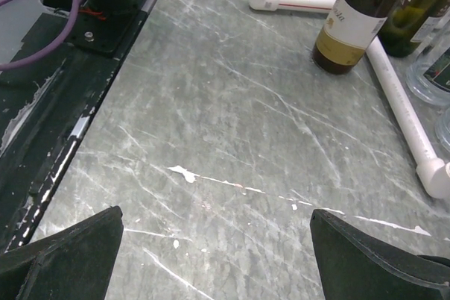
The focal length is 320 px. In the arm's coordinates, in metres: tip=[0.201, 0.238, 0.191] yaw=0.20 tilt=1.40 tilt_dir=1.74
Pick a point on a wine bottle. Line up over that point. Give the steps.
Wine bottle: at (356, 19)
Going straight down, the gripper lands at: (182, 294)
Offset right in the picture ≈ 0.197 m
Offset up in the picture ≈ 0.339 m
Picture right, in the arm's axes = (cos(yaw), sin(yaw)) = (cos(0.20), sin(0.20)) = (0.980, 0.199)
Picture up, in the arm's axes = (-sin(yaw), cos(yaw)) = (-0.199, 0.980)
Move = offset right * picture right + offset up * picture up = 0.197 * (0.980, 0.199) + 0.339 * (-0.199, 0.980) = (0.126, 0.371) m
Goal = tip + move = (0.201, 0.238) + (0.126, 0.371) = (0.327, 0.609) m
Length of the move = sqrt(0.126^2 + 0.371^2) = 0.392 m
Lined up before moving (within 0.02 m)? 0.392 >= 0.02, so no
